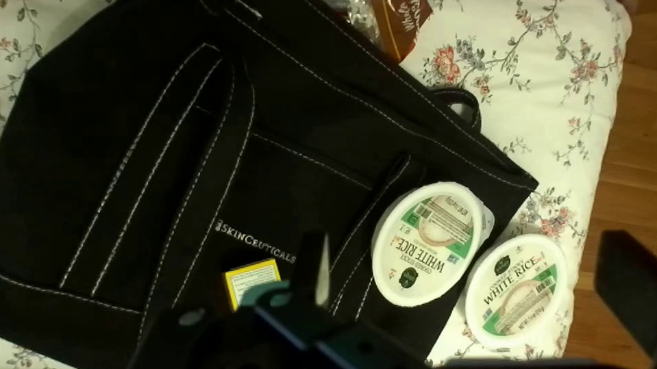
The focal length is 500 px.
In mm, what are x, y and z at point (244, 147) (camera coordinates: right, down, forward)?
(-74, -33, 456)

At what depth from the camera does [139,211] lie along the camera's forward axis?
45.0 cm

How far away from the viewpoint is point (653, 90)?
4.213 feet

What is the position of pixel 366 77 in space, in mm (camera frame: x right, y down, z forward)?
(35, -99, 462)

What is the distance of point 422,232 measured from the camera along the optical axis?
0.490m

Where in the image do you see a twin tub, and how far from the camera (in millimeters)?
(515, 291), 537 millimeters

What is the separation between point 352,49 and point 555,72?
0.230 m

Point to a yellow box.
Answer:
(253,278)

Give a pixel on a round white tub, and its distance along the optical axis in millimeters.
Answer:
[427,247], 496 millimeters

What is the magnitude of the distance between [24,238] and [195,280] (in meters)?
0.141

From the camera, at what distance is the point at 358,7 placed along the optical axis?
468mm

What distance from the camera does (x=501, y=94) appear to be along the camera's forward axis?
0.513m

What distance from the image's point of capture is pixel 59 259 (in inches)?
17.66

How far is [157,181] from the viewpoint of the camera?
0.445 metres

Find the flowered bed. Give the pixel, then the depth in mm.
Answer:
(533, 69), 513 mm

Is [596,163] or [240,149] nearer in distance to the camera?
[240,149]

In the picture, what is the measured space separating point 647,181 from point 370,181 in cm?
120.0

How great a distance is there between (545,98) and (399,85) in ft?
0.576

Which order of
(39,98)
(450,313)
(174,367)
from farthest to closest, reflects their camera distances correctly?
(450,313) → (39,98) → (174,367)

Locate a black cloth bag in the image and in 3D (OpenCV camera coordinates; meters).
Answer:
[303, 192], at (-0.023, 0.007, 0.485)

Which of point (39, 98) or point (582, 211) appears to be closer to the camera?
point (39, 98)

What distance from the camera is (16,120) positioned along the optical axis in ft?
1.378
